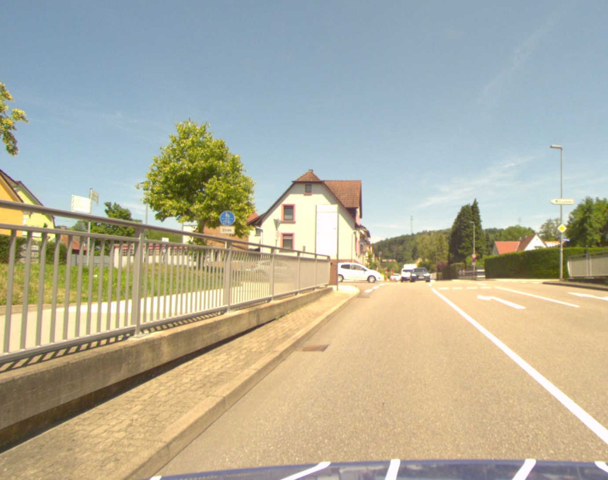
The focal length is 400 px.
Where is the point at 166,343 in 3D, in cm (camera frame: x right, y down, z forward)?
(-167, 134, 559)

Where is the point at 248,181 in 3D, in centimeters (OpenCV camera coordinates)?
(-273, -318, 2366)

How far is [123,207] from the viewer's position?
211 ft

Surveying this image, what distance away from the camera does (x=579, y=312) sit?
31.0ft

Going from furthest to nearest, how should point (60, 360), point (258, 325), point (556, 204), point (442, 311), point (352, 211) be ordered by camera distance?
1. point (352, 211)
2. point (556, 204)
3. point (442, 311)
4. point (258, 325)
5. point (60, 360)

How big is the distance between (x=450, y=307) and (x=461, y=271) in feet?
180

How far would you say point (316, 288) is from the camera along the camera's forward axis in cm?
1451

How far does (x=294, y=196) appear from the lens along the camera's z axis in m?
40.6

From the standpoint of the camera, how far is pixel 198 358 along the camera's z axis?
6.01 meters

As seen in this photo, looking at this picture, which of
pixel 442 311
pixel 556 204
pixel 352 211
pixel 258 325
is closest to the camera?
pixel 258 325

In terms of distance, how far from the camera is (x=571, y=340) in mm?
6409

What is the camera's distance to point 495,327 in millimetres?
8187

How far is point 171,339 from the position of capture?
225 inches

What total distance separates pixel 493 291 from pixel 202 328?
14745 millimetres

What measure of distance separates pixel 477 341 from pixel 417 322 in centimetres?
262

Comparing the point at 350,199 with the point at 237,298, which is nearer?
the point at 237,298

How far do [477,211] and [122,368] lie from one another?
236 ft

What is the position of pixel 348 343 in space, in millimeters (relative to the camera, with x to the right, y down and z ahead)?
(935, 2064, 7898)

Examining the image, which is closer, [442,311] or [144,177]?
[442,311]

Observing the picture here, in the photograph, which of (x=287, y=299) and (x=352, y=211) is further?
(x=352, y=211)

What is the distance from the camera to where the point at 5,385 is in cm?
389

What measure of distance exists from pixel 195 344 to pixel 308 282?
300 inches

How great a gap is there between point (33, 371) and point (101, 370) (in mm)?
568
